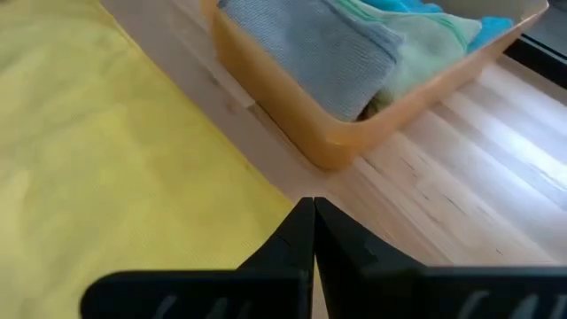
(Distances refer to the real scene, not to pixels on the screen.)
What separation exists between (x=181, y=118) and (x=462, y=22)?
226 mm

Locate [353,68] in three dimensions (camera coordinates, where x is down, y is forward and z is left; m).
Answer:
(-0.058, 0.182, -0.042)

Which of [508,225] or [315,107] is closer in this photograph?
[315,107]

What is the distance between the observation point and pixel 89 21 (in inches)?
11.66

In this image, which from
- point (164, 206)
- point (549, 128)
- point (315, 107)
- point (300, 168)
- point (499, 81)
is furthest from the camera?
point (499, 81)

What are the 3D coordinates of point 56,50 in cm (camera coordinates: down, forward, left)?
(-10.5, 27.0, 22.0)

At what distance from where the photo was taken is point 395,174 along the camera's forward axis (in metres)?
0.224

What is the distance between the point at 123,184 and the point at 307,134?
0.443 feet

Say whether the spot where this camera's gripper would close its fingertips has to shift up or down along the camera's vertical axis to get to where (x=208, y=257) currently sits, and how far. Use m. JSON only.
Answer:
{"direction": "down", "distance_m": 0.043}

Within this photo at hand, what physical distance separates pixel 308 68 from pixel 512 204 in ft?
0.611

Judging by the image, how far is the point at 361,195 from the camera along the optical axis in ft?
0.695

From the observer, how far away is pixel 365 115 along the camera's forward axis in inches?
7.24

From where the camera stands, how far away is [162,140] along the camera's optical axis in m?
0.224

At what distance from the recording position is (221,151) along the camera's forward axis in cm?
22.4

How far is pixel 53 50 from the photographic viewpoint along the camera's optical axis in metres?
0.270

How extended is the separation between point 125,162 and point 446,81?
0.250 m

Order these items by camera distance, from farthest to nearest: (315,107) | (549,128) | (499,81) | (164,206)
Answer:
(499,81)
(549,128)
(164,206)
(315,107)

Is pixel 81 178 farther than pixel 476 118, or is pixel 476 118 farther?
pixel 476 118

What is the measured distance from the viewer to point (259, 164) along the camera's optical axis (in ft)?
0.721

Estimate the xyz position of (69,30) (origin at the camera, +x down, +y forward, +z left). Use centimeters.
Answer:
(-13.1, 28.6, 22.0)

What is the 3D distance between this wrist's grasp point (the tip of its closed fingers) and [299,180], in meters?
0.106

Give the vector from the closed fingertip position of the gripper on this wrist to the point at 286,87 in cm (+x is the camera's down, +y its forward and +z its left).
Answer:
(-6.6, 7.6, 1.1)

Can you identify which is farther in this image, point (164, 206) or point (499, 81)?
point (499, 81)

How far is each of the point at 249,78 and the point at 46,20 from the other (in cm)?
23.6

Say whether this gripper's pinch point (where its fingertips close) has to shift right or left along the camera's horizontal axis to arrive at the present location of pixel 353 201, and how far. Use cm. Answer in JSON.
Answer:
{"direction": "right", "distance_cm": 3.8}

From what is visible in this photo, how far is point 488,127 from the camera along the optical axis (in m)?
0.258

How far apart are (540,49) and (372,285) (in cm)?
37.7
